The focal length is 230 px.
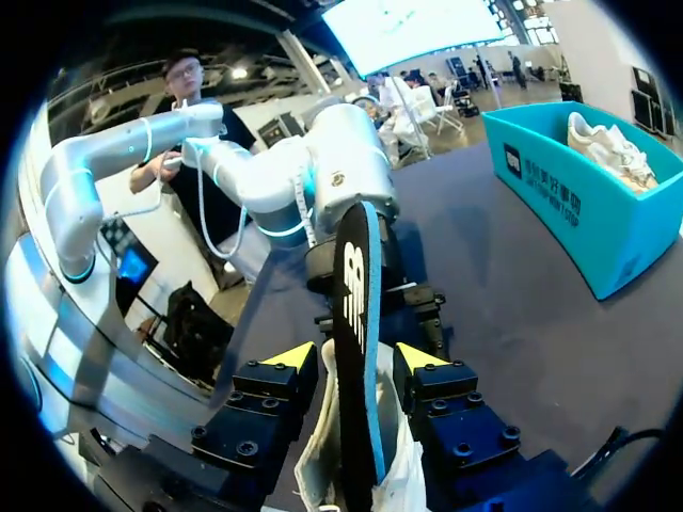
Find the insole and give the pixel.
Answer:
(358,321)

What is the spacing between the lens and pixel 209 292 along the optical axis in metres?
2.61

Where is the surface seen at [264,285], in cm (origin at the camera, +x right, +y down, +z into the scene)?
(-23.0, 5.7, 52.5)

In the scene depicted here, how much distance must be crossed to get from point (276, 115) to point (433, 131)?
10.999ft

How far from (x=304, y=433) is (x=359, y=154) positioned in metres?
0.34

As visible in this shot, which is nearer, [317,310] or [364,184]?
[364,184]

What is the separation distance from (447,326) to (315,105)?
3130 millimetres

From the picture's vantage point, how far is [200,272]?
2.52m

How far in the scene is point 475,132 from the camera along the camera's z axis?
2.67m

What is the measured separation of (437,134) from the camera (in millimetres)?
3154

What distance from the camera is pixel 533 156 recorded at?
8.61 inches

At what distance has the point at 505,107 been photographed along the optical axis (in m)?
2.90

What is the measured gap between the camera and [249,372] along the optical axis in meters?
0.08

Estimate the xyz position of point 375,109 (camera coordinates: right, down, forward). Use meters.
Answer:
(0.239, -1.972, 2.406)

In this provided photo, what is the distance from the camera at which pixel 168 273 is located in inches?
81.45

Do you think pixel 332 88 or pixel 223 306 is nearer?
pixel 223 306

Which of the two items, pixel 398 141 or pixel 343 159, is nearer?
pixel 343 159

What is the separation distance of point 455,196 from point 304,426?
47.4 cm
